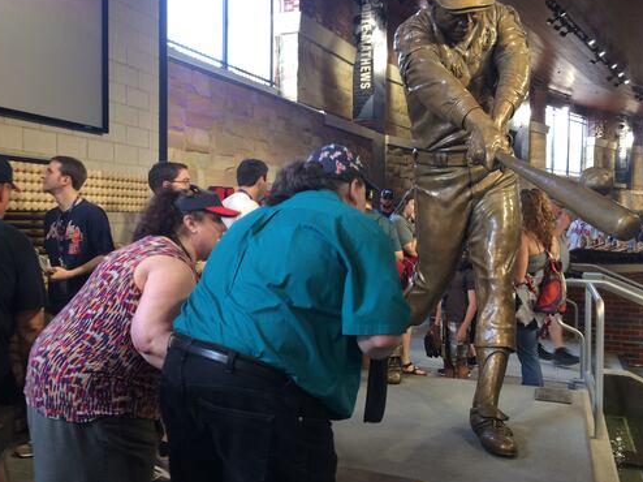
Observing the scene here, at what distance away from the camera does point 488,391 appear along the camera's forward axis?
9.72 feet

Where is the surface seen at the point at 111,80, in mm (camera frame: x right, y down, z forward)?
(-2024, -1548, 6181)

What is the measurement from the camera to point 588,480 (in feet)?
8.72

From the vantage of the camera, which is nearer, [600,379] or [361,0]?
[600,379]

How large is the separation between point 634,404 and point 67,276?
5123mm

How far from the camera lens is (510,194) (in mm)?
3090

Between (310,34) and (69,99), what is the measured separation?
6254 mm

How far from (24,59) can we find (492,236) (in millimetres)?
4050

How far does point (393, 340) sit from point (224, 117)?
761cm

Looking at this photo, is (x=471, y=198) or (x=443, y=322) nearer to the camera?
(x=471, y=198)

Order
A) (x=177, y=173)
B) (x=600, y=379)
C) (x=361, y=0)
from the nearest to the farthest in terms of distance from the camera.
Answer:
(x=600, y=379) < (x=177, y=173) < (x=361, y=0)

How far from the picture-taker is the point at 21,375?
2573mm

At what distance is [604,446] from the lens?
330cm

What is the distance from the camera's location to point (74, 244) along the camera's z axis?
13.5 ft

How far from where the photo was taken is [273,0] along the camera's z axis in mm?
10877

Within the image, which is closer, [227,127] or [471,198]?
[471,198]

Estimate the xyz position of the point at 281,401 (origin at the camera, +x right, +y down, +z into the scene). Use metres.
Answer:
(-0.10, 0.40, 1.61)

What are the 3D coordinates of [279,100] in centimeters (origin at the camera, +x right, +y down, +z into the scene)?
(-66, -219, 1009)

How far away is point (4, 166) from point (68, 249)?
1.72 m

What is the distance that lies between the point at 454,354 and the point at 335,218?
3.97 metres

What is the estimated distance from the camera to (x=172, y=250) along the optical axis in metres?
2.01

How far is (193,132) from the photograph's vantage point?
320 inches

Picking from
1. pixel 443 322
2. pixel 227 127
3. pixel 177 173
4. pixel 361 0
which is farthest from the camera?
pixel 361 0
